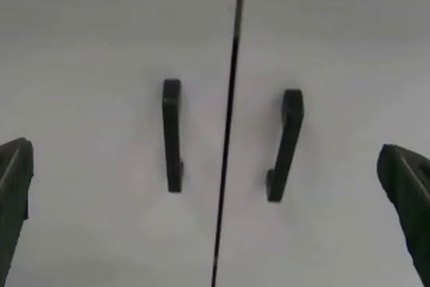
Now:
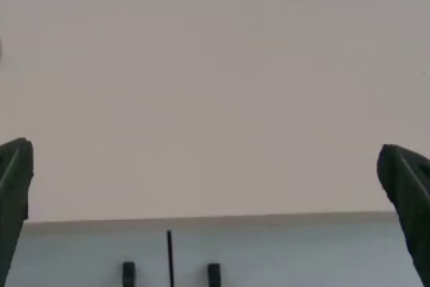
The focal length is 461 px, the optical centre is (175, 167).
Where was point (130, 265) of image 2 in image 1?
[175, 84]
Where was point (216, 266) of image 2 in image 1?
[296, 95]
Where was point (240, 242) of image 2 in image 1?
[339, 44]
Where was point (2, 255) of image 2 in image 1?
on the gripper
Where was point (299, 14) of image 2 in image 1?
out of view
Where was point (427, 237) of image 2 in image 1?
on the gripper
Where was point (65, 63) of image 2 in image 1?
out of view
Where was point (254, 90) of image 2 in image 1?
out of view
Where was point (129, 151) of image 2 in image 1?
out of view
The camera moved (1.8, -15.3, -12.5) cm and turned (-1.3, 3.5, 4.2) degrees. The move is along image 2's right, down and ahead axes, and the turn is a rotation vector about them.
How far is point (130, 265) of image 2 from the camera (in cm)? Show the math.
In image 1: (175, 84)
Lens distortion: small
Corrected for the turn = (175, 84) rotated by (1.3, -3.5, -4.2) degrees = (140, 74)
Parallax in y = 74 - 265 = -191 px
Pixels from centre = 74 - 167 = -93 px
Depth = (focal length * move down - pixels from centre * move ahead) / parallax = (461 * (-15.3) - (-93) * (-12.5)) / (-191) = (-7053.3 - 1162.5) / (-191) = -8215.8 / (-191) = 43.0 cm
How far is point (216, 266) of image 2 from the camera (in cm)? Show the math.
In image 1: (296, 95)
Lens distortion: small
Corrected for the turn = (296, 95) rotated by (1.3, -3.5, -4.2) degrees = (261, 78)
Parallax in y = 78 - 266 = -188 px
Pixels from centre = 78 - 167 = -89 px
Depth = (focal length * move down - pixels from centre * move ahead) / parallax = (461 * (-15.3) - (-89) * (-12.5)) / (-188) = (-7053.3 - 1112.5) / (-188) = -8165.8 / (-188) = 43.4 cm
